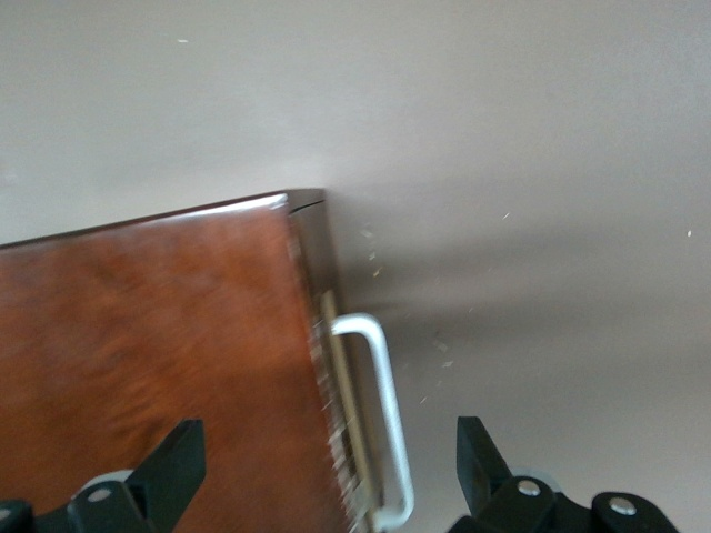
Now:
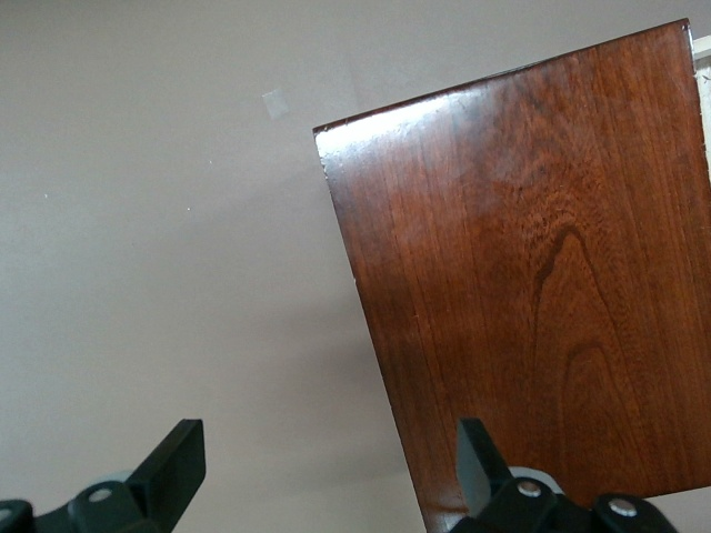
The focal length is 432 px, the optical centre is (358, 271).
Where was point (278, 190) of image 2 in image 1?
hidden
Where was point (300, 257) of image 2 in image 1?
hidden
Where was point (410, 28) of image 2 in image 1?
[150, 103]
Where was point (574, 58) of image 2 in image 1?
[149, 225]
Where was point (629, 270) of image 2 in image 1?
[236, 473]
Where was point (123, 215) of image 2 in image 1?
out of view
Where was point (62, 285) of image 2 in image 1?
out of view
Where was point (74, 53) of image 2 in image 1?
out of view
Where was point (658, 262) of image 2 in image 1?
[270, 467]
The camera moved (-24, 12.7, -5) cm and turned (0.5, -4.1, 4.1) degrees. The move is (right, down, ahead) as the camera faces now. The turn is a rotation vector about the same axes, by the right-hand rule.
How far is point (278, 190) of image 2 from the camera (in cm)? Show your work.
In image 1: hidden, so can't triangulate
Estimated depth ≈ 51.8 cm
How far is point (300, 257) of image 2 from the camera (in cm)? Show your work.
In image 1: hidden, so can't triangulate
Estimated depth ≈ 53.0 cm
